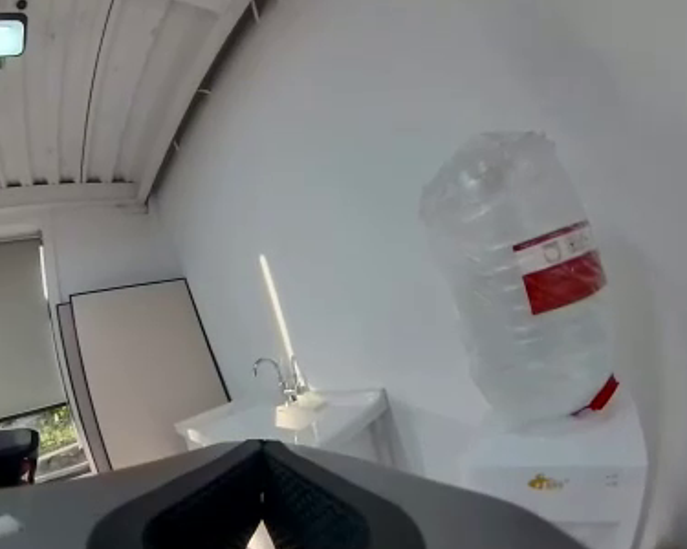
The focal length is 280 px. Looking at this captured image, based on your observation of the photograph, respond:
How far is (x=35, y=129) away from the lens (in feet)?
3.428

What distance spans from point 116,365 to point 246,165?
152.3 cm

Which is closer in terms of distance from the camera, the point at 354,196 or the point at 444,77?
the point at 444,77

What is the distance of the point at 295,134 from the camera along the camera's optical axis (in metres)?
1.172

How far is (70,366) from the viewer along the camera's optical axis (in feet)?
4.210

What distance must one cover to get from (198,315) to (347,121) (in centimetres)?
173.6

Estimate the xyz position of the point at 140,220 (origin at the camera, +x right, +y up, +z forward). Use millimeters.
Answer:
(-1945, 592, 2213)

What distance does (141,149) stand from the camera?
6.111 ft

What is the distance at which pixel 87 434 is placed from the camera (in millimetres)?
1179

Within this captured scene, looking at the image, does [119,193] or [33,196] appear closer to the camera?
[33,196]

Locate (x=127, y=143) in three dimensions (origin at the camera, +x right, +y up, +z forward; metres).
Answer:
(-1.677, 1.152, 1.715)

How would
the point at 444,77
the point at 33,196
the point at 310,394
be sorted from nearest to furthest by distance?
the point at 444,77, the point at 310,394, the point at 33,196

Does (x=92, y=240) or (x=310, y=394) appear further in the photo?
(x=92, y=240)

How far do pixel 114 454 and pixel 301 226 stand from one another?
1726 mm

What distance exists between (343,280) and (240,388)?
1.160 m

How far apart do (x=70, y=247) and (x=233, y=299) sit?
66.34 inches

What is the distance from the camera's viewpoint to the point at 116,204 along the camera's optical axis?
2056 millimetres

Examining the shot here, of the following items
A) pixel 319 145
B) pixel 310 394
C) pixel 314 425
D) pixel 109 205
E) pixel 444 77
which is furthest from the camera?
pixel 109 205

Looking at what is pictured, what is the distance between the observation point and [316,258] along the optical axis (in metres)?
1.182

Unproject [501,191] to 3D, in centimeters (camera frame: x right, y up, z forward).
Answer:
(24.7, 12.9, 42.2)

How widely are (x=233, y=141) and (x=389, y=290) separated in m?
1.217

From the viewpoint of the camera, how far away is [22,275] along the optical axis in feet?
4.428

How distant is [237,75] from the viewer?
136.3 centimetres
